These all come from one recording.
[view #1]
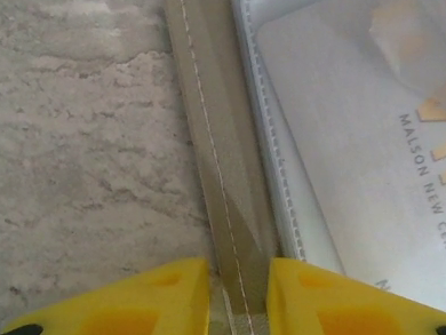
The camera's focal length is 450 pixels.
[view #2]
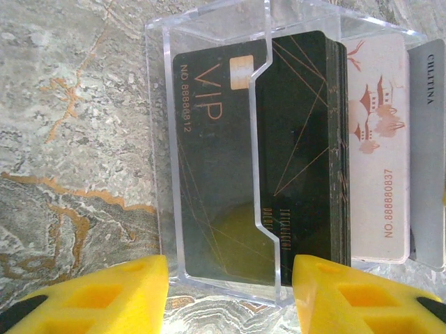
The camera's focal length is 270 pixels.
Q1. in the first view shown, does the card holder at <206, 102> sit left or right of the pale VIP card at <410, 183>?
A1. left

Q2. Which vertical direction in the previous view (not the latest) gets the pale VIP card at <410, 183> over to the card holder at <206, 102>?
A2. up

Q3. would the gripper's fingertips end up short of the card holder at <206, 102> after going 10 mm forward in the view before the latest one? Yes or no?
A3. Yes.

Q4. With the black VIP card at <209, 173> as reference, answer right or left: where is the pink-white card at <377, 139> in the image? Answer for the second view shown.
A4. right

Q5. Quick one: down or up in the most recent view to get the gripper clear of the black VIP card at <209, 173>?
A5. down

